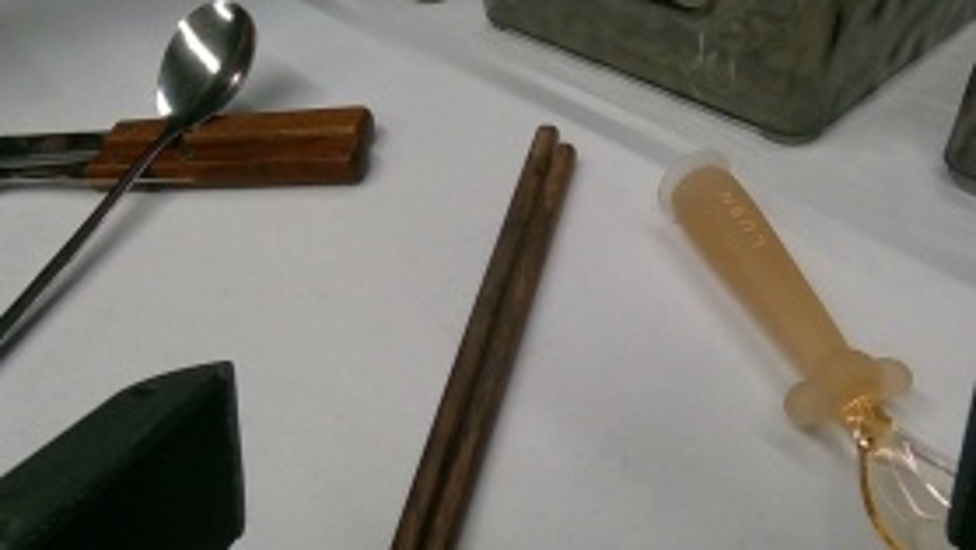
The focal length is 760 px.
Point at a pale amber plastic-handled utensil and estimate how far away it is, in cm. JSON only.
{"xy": [848, 380], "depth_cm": 15.4}
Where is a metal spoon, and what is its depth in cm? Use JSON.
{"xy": [211, 47], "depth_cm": 26.4}
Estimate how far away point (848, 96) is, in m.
0.223
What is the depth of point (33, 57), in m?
0.350
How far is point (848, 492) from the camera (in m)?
0.147
